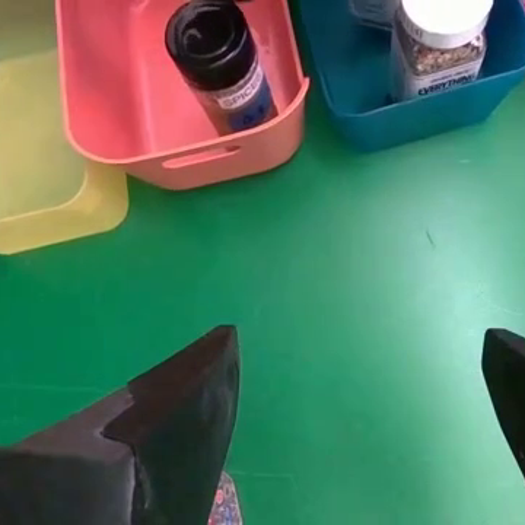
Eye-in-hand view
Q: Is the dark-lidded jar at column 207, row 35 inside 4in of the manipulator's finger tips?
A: No
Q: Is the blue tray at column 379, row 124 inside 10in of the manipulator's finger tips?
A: Yes
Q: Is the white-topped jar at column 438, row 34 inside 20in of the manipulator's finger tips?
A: Yes
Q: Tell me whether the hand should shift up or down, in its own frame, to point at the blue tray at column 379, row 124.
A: Up
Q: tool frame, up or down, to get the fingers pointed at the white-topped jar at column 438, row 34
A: Up
